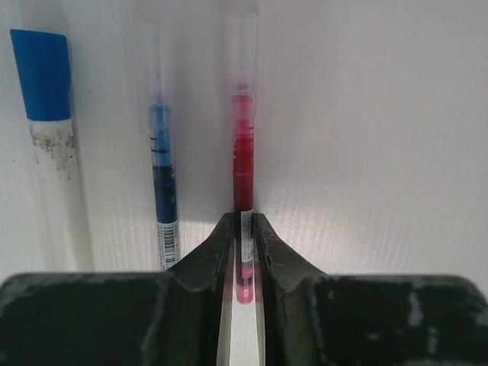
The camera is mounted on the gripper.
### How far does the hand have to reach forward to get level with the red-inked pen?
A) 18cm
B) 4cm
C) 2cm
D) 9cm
B

